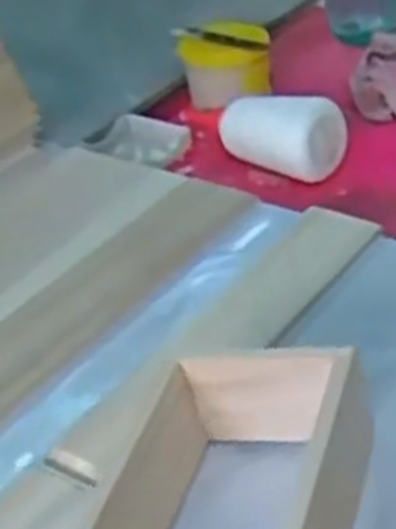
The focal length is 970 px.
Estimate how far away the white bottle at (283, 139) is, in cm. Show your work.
Endpoints: (219, 135), (348, 135)
Physical size ≈ 10.4 cm
Apparent size = 348 − 219 = 129 px
Distance = focal length × physical size / apparent size = 970 × 10.4 / 129 = 78.2 cm
